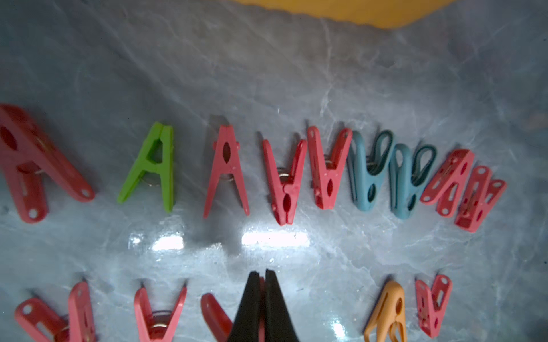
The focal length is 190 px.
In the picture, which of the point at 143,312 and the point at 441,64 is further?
the point at 441,64

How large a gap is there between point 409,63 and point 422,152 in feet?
0.224

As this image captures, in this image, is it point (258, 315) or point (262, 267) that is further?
point (262, 267)

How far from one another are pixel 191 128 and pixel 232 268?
9.7cm

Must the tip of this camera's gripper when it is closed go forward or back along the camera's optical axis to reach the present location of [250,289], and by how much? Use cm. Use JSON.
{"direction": "back", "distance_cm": 1.8}

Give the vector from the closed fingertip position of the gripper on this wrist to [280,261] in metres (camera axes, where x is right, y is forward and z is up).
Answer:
(0.012, 0.053, -0.015)

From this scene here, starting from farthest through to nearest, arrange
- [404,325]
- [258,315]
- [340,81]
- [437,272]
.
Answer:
[437,272] > [404,325] > [340,81] > [258,315]

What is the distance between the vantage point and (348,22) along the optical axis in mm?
136

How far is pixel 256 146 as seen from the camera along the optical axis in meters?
0.132

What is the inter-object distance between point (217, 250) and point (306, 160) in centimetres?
8.8

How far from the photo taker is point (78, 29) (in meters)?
0.102

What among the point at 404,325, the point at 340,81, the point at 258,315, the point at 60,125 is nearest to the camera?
the point at 258,315

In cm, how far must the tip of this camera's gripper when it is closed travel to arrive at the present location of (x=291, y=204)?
5.0

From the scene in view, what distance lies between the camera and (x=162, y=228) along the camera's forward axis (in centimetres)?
12.5

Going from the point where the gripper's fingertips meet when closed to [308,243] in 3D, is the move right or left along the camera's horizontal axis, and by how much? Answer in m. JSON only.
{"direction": "right", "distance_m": 0.035}

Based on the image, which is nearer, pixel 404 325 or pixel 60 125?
pixel 60 125

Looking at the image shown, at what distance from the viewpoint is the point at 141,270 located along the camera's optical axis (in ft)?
0.414

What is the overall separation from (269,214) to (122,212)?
94 millimetres

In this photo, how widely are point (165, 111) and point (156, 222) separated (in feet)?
0.219

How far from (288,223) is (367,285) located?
0.347 feet

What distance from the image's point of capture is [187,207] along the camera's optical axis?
0.127 metres

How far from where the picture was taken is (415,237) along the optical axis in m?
0.178

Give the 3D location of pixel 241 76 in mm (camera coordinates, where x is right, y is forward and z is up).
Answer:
(-16, 124, 58)

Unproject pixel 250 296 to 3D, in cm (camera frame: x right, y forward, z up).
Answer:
(-0.6, 7.4, -4.5)

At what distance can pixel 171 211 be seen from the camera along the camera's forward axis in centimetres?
12.5

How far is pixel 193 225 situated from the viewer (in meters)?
0.130

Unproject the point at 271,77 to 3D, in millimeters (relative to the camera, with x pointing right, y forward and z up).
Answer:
(4, 129, 59)
